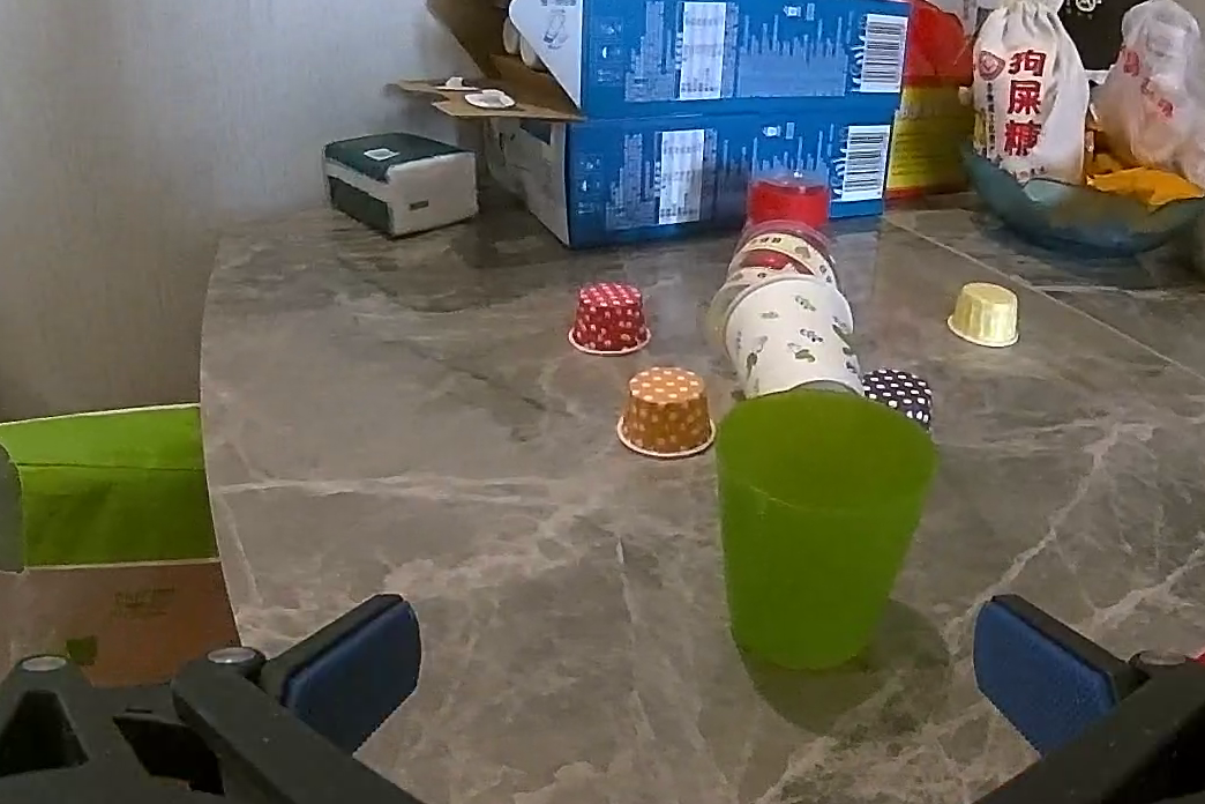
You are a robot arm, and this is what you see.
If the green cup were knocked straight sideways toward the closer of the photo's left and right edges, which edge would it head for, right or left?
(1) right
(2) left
(1) right
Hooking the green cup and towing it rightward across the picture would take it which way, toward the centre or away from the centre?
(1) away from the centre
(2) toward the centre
(1) away from the centre
